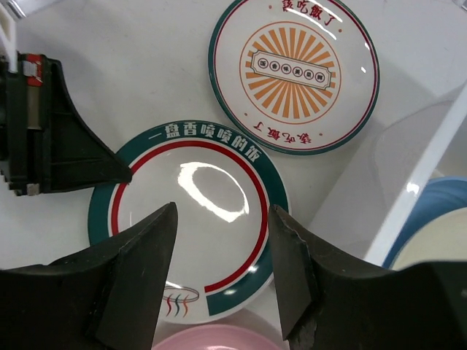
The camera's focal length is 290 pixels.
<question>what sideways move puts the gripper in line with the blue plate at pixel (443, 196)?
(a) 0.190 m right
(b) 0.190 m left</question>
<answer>a</answer>
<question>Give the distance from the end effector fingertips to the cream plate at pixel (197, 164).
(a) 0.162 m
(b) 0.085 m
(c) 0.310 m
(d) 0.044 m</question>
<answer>a</answer>
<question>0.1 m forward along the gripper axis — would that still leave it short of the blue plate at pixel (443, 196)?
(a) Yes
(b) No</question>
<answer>b</answer>
